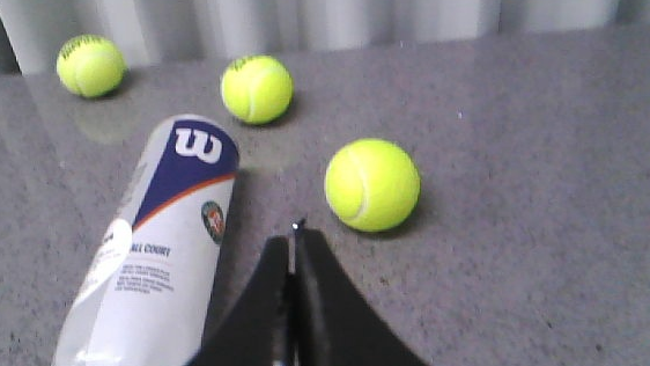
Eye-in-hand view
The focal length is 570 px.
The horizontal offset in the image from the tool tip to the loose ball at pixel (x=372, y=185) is 2 inches right.
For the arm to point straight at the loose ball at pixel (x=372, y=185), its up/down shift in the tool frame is 4 inches down.
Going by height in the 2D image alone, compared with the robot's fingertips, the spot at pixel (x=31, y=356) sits lower.
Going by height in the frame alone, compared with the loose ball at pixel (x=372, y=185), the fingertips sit lower.
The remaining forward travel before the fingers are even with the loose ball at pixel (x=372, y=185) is 10 inches.
